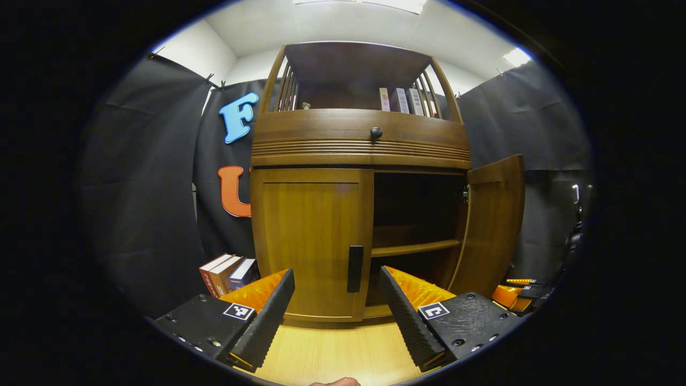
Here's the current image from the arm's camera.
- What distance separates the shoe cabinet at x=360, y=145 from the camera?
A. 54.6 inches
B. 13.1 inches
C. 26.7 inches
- B
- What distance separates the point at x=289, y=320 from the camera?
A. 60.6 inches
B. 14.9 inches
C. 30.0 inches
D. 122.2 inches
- B
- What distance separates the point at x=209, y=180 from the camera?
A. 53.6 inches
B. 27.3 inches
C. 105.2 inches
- B
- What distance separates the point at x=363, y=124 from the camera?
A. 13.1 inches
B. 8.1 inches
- A
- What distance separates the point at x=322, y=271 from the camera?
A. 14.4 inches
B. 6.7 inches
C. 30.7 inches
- A
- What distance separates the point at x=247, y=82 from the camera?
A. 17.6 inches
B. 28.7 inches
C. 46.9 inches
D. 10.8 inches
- B
